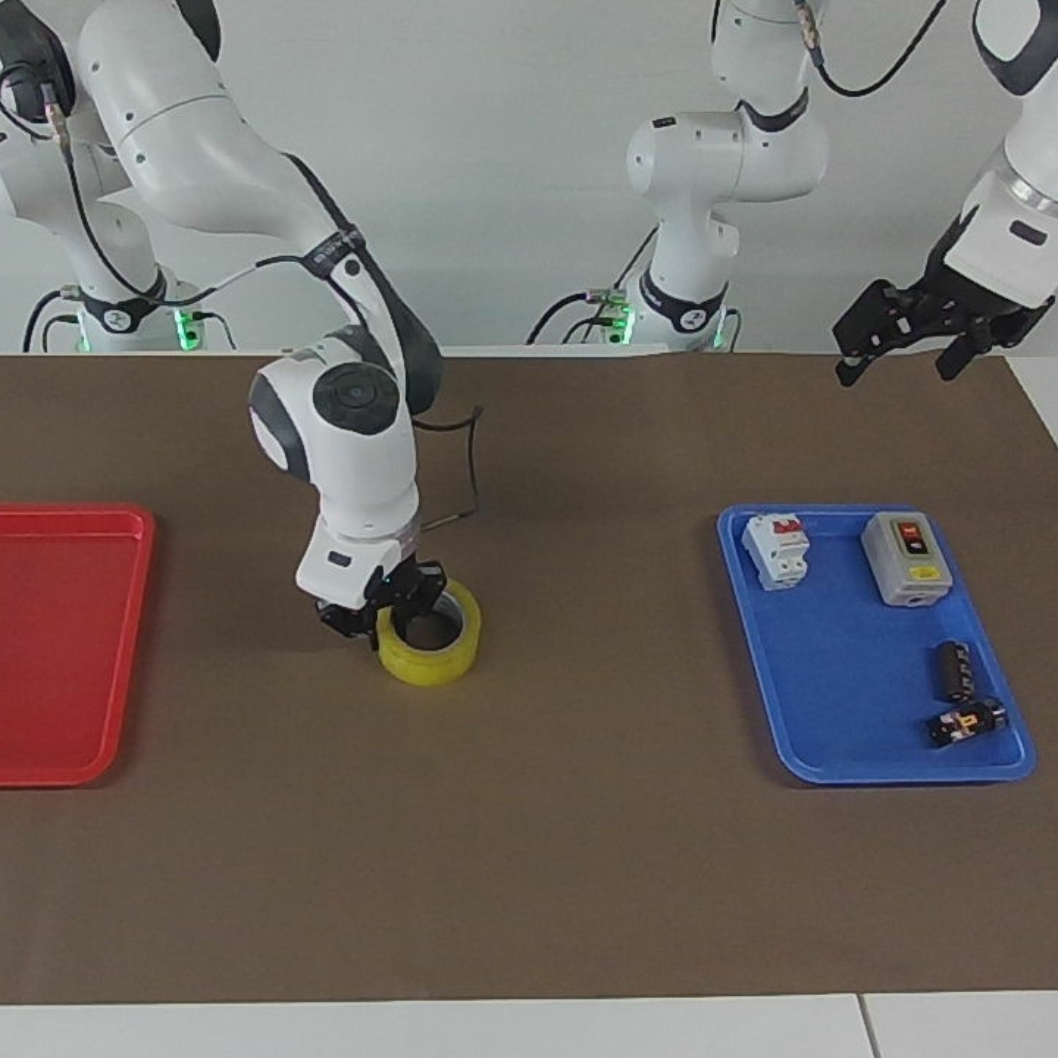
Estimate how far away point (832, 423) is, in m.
1.183
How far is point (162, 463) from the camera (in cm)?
113.2
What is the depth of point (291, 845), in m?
0.858
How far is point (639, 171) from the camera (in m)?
1.144
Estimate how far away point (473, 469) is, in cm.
113.3
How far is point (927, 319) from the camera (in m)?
0.675
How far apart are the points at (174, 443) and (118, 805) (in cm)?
46.6
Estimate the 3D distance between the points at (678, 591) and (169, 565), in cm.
58.4
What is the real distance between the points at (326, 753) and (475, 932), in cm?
22.0
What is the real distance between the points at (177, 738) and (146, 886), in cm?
14.5
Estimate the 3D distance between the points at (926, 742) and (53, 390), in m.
1.119
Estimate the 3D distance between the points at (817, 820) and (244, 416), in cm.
80.8
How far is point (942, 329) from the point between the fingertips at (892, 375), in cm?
8.4
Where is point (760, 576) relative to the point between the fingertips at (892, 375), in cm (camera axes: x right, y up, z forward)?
-0.6, -18.3, 27.0
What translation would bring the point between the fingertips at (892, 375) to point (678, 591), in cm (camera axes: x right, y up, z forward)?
-9.9, -20.0, 27.4
